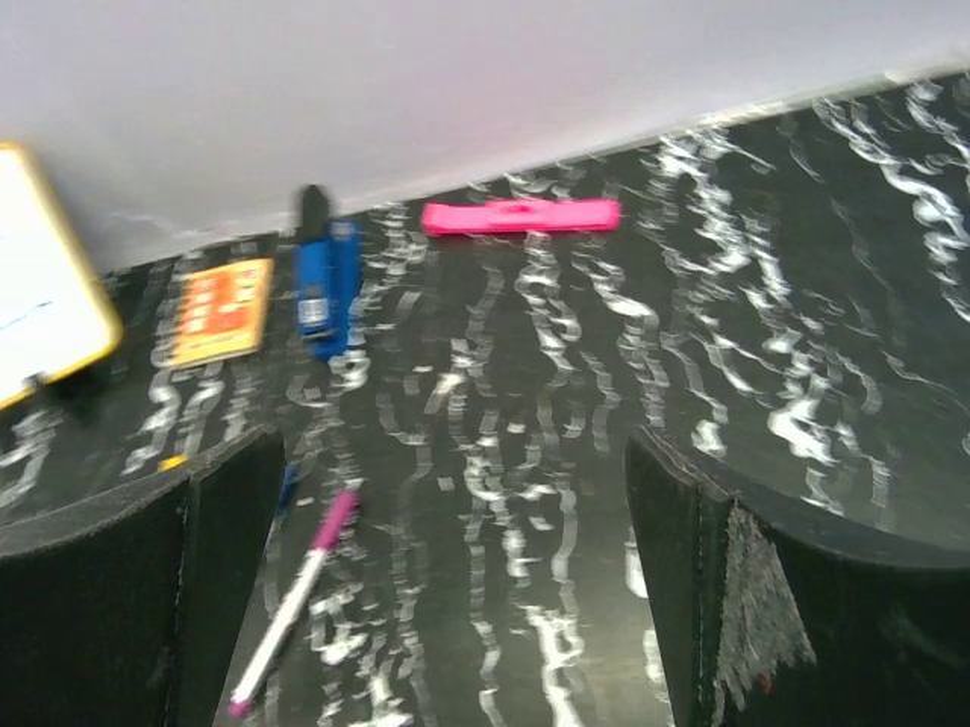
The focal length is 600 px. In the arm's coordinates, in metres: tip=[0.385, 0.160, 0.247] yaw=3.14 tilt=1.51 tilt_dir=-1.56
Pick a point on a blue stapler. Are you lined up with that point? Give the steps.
Blue stapler: pixel (328, 243)
Spot straight below the gripper: (579, 628)
Gap right in the picture ≈ -0.162 m
Gap up in the picture ≈ 0.293 m
Picture right, in the arm's axes = (cos(yaw), sin(yaw)) = (cos(3.14), sin(3.14)) = (-1.000, 0.002)
Picture up, in the arm's axes = (-sin(yaw), cos(yaw)) = (-0.002, -1.000)
Move = gap right × picture right + gap up × picture up = -0.162 × (-1.000, 0.002) + 0.293 × (-0.002, -1.000) = (0.161, -0.293) m
New position = tip + move = (0.385, 0.160) + (0.161, -0.293) = (0.546, -0.133) m
Distance to move = √(0.161² + (-0.293)²) = 0.334 m
Lined up (within 0.02 m)? 0.334 ≥ 0.02, so no
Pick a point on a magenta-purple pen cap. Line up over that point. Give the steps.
Magenta-purple pen cap: pixel (344, 503)
Spot straight below the gripper: (579, 628)
Gap right in the picture ≈ -0.144 m
Gap up in the picture ≈ 0.087 m
Picture right, in the arm's axes = (cos(yaw), sin(yaw)) = (cos(3.14), sin(3.14)) = (-1.000, 0.002)
Picture up, in the arm's axes = (-sin(yaw), cos(yaw)) = (-0.002, -1.000)
Move = gap right × picture right + gap up × picture up = -0.144 × (-1.000, 0.002) + 0.087 × (-0.002, -1.000) = (0.144, -0.087) m
New position = tip + move = (0.385, 0.160) + (0.144, -0.087) = (0.529, 0.073) m
Distance to move = √(0.144² + (-0.087)²) = 0.168 m
Lined up before moving (within 0.02 m)? 0.168 ≥ 0.02, so no
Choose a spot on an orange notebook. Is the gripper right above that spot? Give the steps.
Orange notebook: pixel (223, 299)
Spot straight below the gripper: (579, 628)
Gap right in the picture ≈ -0.282 m
Gap up in the picture ≈ 0.291 m
Picture right, in the arm's axes = (cos(yaw), sin(yaw)) = (cos(3.14), sin(3.14)) = (-1.000, 0.002)
Picture up, in the arm's axes = (-sin(yaw), cos(yaw)) = (-0.002, -1.000)
Move = gap right × picture right + gap up × picture up = -0.282 × (-1.000, 0.002) + 0.291 × (-0.002, -1.000) = (0.281, -0.292) m
New position = tip + move = (0.385, 0.160) + (0.281, -0.292) = (0.666, -0.132) m
Distance to move = √(0.281² + (-0.292)²) = 0.405 m
Lined up (within 0.02 m)? 0.405 ≥ 0.02, so no
